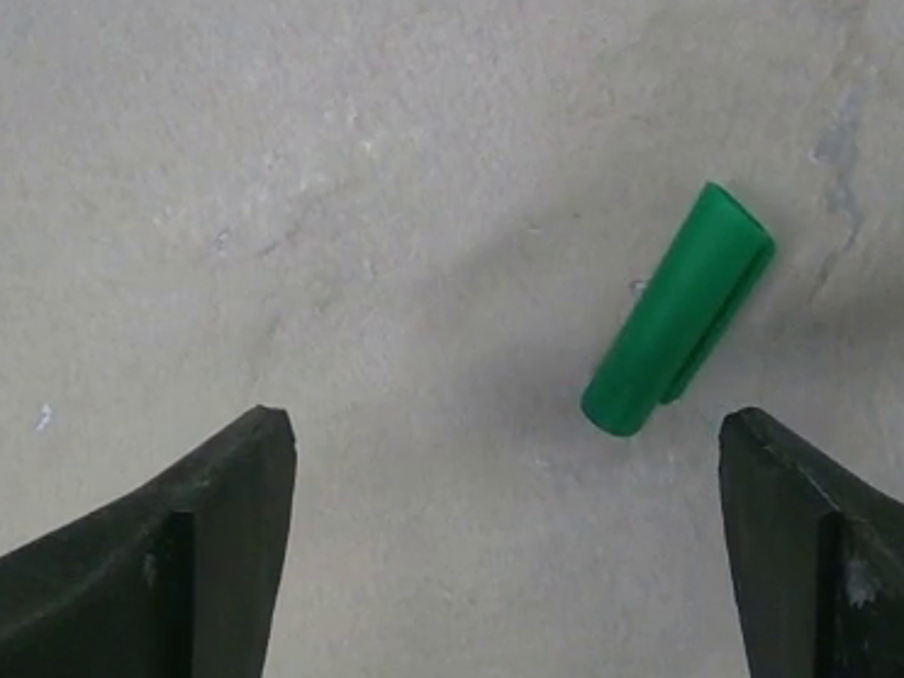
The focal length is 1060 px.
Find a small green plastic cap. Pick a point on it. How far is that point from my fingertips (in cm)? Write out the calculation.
Where the fingertips would meet: pixel (505, 434), depth ≈ 15.0 cm
Small green plastic cap: pixel (722, 247), depth ≈ 15.8 cm
Forward = object depth - fingertip depth = 15.8 - 15.0 = 0.8 cm
Right of the fingertips ≈ 3.2 cm
Down from the fingertips ≈ -2.7 cm
Straight-line distance = sqrt(forward^2 + right^2 + down^2) = sqrt(0.8^2 + 3.2^2 + (-2.7)^2) = 4.3 cm
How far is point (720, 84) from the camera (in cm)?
15.4
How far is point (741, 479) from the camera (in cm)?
13.7
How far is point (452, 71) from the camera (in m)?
0.16
